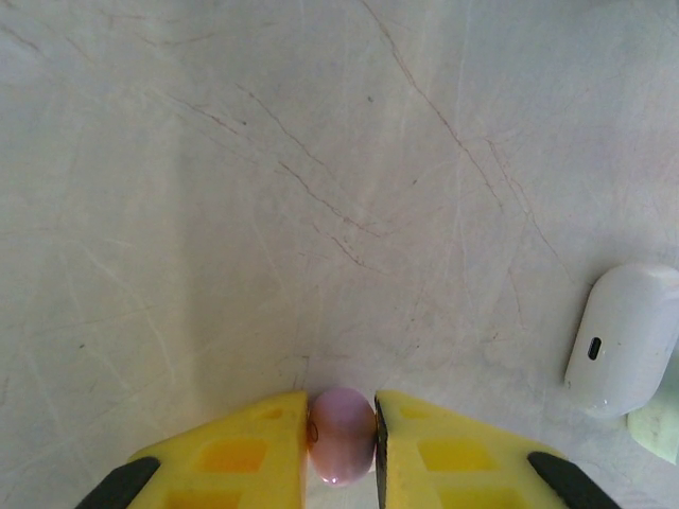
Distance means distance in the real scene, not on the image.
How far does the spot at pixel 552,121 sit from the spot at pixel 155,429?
12.1 centimeters
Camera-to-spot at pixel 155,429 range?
7.7 centimeters
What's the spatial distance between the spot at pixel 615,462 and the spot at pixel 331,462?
22.9 centimeters
